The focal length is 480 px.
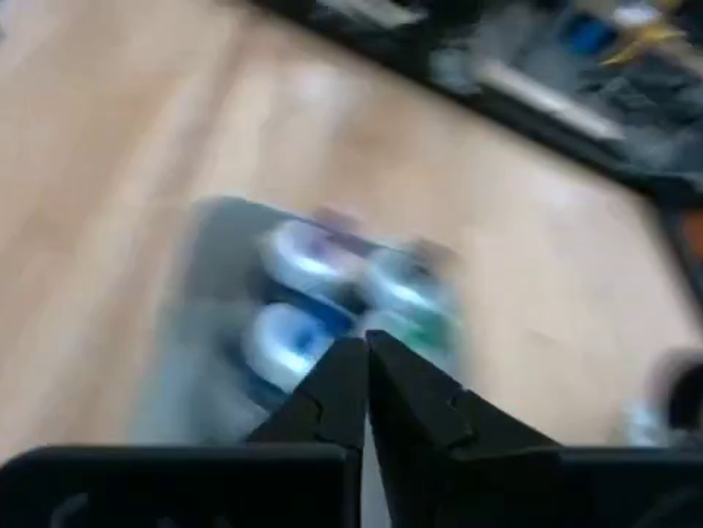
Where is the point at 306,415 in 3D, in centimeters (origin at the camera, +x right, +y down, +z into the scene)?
(-0.6, 2.1, 6.6)

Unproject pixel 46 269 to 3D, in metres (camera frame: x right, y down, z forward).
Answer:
(-0.165, 0.003, 0.244)

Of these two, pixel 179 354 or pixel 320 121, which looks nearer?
pixel 179 354

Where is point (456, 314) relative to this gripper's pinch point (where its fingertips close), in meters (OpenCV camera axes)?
(0.076, 0.020, 0.259)

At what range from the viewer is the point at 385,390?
0.279ft

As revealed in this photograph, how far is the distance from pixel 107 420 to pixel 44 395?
0.03 meters

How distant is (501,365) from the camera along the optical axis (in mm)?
359

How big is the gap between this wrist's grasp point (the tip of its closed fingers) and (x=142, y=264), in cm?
20.7

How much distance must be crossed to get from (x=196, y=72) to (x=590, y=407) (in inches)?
16.64

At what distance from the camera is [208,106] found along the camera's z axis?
1.268 ft

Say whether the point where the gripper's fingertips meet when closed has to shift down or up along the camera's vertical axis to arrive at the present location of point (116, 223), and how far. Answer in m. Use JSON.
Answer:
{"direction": "up", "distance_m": 0.044}

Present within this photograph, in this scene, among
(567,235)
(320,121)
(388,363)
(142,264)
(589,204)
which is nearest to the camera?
(388,363)

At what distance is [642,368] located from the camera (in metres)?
0.43

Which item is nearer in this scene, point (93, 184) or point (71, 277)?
point (71, 277)

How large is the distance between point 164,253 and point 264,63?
10.34 inches

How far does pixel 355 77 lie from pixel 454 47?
13.3 centimetres

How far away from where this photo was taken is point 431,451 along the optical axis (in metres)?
0.06

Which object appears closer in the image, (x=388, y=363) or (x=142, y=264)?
(x=388, y=363)

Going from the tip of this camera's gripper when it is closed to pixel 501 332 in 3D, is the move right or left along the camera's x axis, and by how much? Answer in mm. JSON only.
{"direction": "right", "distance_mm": 114}

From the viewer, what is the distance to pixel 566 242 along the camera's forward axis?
0.51 metres

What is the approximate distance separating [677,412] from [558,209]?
0.28m

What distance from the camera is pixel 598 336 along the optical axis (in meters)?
0.44

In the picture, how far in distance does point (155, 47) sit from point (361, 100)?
20.6 centimetres

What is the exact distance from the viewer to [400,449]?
7.8 centimetres

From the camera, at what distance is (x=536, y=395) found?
0.36 meters

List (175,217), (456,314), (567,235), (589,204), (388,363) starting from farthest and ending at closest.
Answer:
(589,204), (567,235), (456,314), (175,217), (388,363)

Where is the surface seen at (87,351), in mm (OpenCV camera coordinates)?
(-133, 44, 229)
